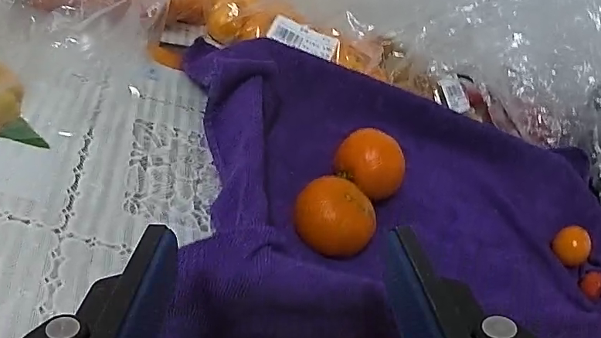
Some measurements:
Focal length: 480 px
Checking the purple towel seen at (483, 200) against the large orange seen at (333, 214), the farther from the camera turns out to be the purple towel.
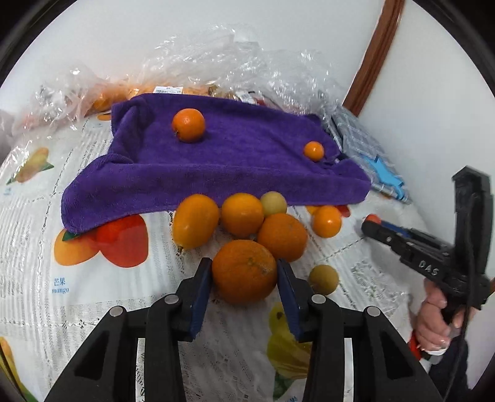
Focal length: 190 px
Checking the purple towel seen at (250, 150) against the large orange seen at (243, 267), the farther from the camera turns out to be the purple towel.
